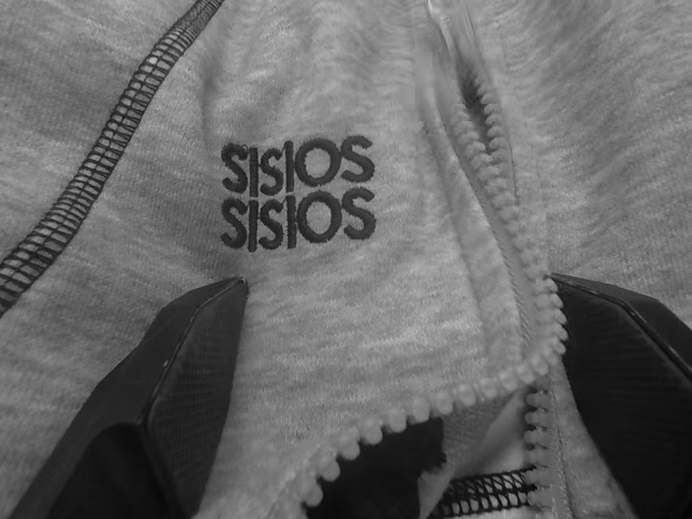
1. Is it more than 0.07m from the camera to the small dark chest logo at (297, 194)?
Yep.
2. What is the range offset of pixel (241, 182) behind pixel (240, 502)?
0.037m.
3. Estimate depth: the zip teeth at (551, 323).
0.081m.
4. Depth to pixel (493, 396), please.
0.075m.
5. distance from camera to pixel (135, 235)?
0.089m.
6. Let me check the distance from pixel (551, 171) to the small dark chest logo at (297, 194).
0.064m.
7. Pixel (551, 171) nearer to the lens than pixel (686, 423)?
Nope.
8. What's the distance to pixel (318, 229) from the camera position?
0.100m.
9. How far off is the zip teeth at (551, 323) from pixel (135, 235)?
0.085m.
